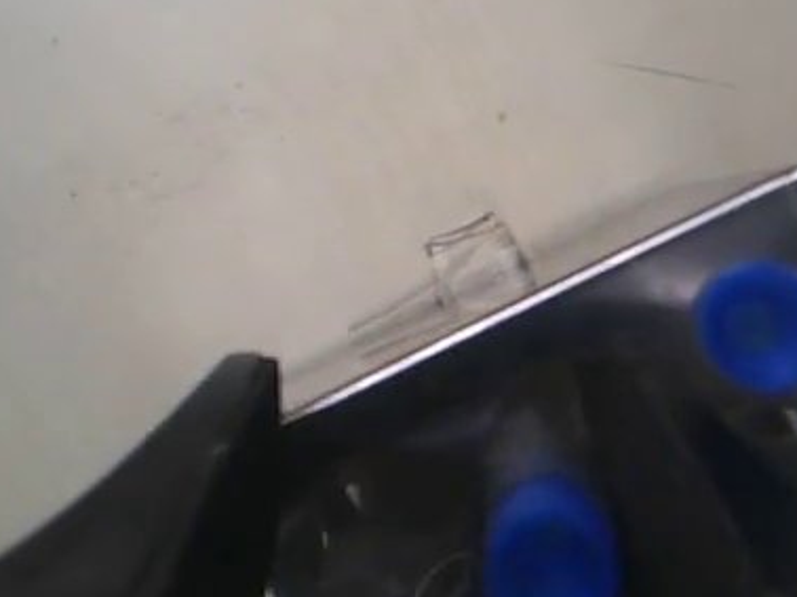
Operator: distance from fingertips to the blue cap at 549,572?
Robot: 3.3 centimetres.
